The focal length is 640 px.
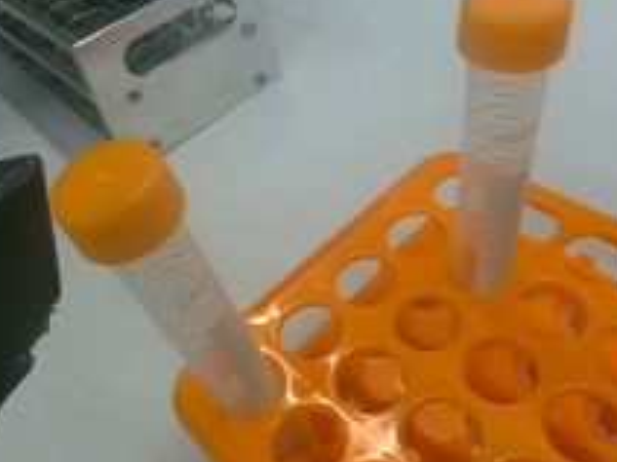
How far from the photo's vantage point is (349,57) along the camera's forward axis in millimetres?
354

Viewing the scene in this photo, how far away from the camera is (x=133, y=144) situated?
11.0 cm

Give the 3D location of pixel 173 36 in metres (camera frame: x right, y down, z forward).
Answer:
(-0.066, -0.095, 0.304)

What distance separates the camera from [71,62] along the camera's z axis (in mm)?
317

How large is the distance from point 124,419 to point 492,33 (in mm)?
179

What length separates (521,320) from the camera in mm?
170

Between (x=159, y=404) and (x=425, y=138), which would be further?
(x=425, y=138)

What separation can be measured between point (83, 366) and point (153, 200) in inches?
6.39

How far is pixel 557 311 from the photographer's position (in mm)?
172

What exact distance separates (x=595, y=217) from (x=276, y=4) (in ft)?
0.947

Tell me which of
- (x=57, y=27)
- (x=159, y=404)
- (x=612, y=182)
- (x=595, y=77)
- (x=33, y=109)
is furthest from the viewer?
(x=33, y=109)

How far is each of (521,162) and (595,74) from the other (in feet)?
0.636

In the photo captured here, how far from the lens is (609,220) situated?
0.183 m

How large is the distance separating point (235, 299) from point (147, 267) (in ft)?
0.468

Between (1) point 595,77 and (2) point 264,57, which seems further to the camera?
(2) point 264,57

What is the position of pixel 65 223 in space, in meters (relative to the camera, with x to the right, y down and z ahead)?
(-0.040, -0.001, 0.103)

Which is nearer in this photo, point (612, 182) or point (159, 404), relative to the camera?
point (159, 404)

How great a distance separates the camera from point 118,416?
8.92 inches

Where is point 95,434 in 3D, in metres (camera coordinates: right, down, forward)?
(-0.074, 0.070, 0.224)

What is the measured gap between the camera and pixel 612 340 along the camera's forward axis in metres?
0.160

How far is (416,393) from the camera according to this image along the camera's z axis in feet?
0.520

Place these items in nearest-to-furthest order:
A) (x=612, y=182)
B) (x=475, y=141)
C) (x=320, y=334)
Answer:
(x=475, y=141) → (x=320, y=334) → (x=612, y=182)

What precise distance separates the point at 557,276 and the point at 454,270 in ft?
0.088
